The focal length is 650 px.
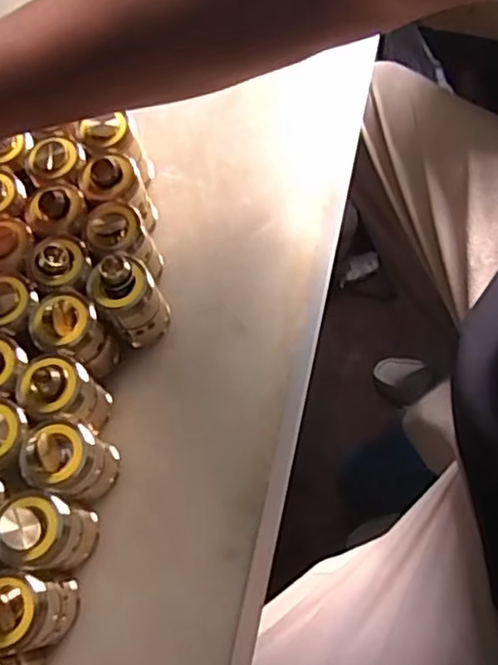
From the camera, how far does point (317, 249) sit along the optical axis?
0.46 metres

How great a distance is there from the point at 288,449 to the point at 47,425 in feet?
0.48

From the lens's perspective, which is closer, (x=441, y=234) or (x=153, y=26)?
(x=153, y=26)

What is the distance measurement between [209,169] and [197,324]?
4.92 inches

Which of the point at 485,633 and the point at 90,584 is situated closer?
the point at 90,584

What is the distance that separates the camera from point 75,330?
1.263 ft

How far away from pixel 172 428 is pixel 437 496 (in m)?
0.29

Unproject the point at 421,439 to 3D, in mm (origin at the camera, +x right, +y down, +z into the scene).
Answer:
(184, 113, 687)

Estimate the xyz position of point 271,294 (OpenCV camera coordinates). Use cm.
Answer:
(1.6, -2.7, 44.5)

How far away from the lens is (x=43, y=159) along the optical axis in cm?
42.7

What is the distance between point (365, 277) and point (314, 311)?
80.9 cm

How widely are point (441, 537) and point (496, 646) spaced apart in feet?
0.30

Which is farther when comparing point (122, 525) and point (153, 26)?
point (122, 525)

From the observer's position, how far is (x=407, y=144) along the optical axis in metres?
0.65

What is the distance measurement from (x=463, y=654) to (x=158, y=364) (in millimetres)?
317

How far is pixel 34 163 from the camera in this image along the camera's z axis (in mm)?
428

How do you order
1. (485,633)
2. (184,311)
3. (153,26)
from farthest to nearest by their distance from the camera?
(485,633) > (184,311) > (153,26)

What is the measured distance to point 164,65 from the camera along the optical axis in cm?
34.8

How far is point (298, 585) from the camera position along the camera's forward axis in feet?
1.97

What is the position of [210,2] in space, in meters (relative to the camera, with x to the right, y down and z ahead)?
(-0.020, -0.170, 0.327)

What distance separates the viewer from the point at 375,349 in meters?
1.17

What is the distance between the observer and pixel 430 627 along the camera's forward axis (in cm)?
50.7

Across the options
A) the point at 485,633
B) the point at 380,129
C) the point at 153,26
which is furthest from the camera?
the point at 380,129
